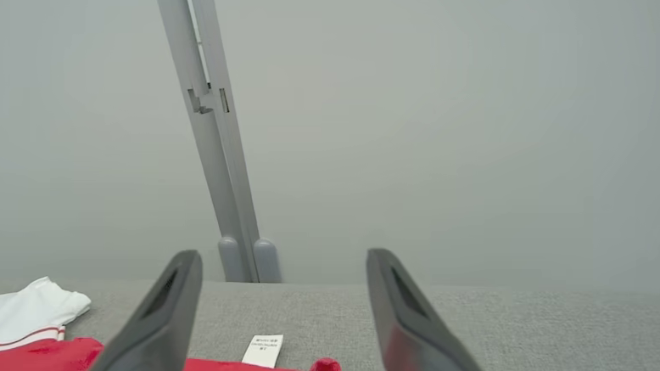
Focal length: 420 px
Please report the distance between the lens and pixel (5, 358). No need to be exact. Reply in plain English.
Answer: The distance between the lens and pixel (5, 358) is 32 cm.
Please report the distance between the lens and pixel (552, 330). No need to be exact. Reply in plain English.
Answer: The distance between the lens and pixel (552, 330) is 35 cm.
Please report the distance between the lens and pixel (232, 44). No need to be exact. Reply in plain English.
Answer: The distance between the lens and pixel (232, 44) is 58 cm.
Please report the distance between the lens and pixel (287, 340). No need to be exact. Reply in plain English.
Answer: The distance between the lens and pixel (287, 340) is 35 cm.
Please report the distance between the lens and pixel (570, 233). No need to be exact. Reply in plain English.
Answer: The distance between the lens and pixel (570, 233) is 65 cm.
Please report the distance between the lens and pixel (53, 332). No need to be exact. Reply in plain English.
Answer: The distance between the lens and pixel (53, 332) is 34 cm.
